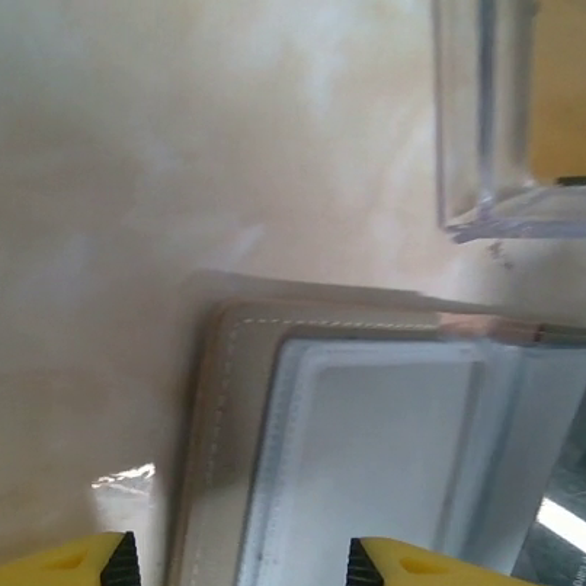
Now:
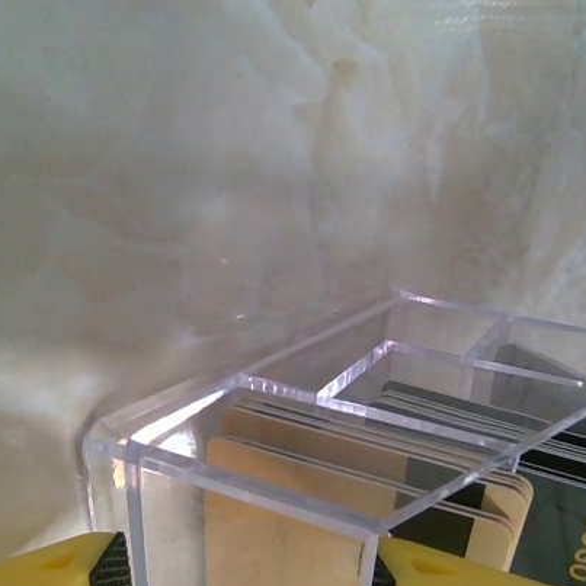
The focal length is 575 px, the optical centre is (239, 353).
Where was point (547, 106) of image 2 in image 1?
out of view
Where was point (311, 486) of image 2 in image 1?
out of view
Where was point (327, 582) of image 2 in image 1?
out of view
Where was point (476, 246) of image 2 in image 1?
out of view
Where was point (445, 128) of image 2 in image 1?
out of view
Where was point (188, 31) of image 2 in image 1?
out of view
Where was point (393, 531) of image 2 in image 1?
on the gripper
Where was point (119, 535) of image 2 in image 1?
on the gripper
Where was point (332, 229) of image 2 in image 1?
out of view
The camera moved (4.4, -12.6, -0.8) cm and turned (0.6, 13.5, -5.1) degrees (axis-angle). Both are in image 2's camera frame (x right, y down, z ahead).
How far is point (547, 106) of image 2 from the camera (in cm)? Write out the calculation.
In image 1: out of view, so can't triangulate
Depth ≈ 18.4 cm
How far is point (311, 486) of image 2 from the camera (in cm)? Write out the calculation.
In image 1: out of view, so can't triangulate
Depth ≈ 9.9 cm
